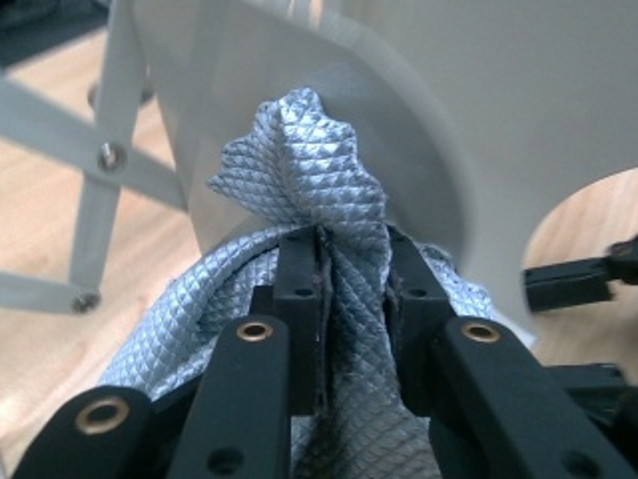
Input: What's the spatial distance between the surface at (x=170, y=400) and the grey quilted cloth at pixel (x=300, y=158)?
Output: 5 centimeters
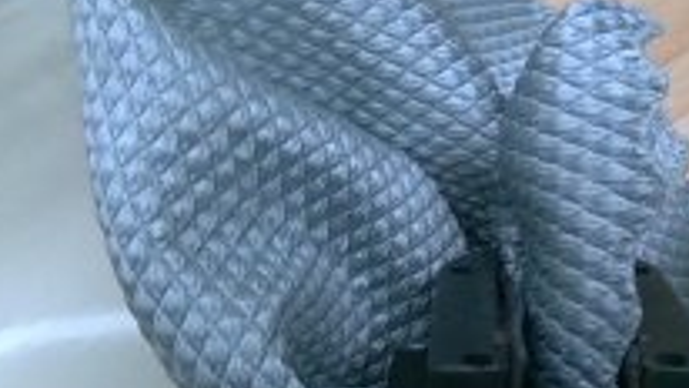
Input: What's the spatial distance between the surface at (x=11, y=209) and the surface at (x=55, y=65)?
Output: 4 centimeters
